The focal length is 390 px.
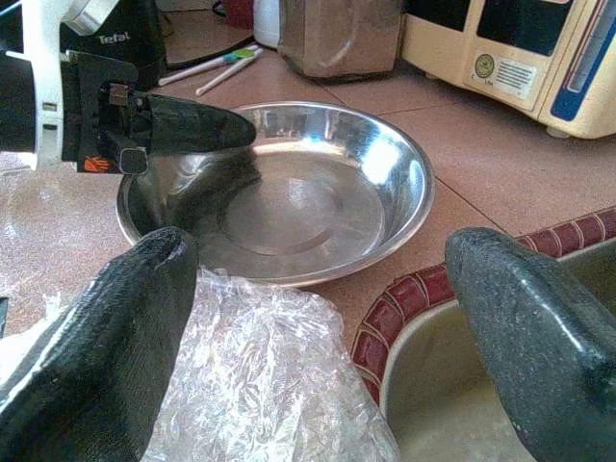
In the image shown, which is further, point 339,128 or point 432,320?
point 339,128

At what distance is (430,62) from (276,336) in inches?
13.88

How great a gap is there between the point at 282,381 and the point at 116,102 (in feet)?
0.542

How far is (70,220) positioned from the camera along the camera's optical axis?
0.232 m

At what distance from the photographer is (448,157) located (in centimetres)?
29.4

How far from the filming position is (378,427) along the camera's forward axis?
0.108 m

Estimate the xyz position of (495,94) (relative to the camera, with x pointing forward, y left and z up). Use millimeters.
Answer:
(322, -161, 111)

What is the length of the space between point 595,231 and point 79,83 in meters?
0.302

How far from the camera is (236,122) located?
24.9cm

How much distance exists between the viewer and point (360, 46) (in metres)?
0.386

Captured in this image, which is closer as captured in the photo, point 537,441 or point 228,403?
point 537,441

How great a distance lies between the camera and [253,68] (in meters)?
0.454

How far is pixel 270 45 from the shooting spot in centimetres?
50.8

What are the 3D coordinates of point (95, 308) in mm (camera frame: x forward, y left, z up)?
(62, 34, -14)

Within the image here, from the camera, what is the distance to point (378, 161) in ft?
0.825

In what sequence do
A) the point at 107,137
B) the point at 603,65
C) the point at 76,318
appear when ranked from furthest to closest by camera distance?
1. the point at 603,65
2. the point at 107,137
3. the point at 76,318

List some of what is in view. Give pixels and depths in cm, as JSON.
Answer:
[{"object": "steel bowl", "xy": [289, 202], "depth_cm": 24.6}]

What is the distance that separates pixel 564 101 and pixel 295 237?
22.2 cm
